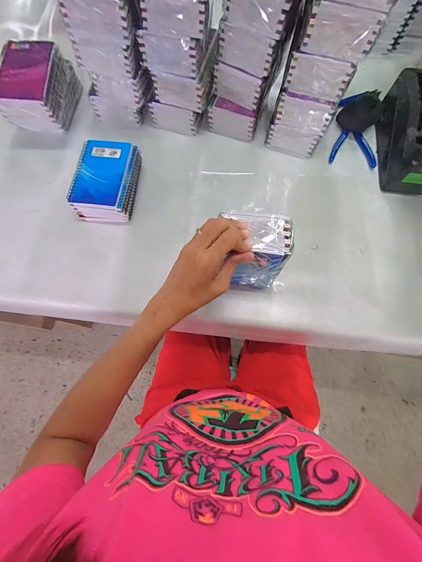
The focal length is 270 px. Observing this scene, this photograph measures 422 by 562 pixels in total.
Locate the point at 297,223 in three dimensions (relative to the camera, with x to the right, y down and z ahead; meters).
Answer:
(0.159, -0.107, 0.492)

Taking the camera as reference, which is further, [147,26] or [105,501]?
[147,26]

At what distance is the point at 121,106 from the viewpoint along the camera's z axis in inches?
19.71

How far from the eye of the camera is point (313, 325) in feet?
1.434

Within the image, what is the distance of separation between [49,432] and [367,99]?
29.41 inches

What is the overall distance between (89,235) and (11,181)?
0.188m

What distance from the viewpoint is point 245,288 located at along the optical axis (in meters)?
0.446

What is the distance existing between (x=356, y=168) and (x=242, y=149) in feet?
0.730

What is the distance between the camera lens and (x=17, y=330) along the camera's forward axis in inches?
44.35

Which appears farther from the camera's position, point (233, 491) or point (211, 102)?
point (211, 102)

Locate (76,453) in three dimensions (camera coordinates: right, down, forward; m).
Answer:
(-0.163, 0.209, 0.323)

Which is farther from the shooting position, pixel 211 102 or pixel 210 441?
pixel 211 102

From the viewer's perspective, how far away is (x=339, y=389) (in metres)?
1.128

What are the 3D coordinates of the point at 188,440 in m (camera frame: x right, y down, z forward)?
(-0.023, 0.163, 0.273)

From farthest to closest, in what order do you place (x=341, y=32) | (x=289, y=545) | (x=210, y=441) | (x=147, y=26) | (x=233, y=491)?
(x=147, y=26) → (x=341, y=32) → (x=210, y=441) → (x=233, y=491) → (x=289, y=545)

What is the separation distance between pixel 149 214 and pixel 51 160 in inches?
8.64

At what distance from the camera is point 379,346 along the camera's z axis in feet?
1.388

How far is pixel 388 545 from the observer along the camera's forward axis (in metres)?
0.169

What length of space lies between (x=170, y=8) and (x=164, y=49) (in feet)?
0.170

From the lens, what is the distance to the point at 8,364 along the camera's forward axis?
1.107m

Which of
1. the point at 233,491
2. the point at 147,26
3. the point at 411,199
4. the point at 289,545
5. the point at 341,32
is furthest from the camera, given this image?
the point at 411,199

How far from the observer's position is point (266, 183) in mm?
512

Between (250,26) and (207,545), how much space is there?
58.3cm
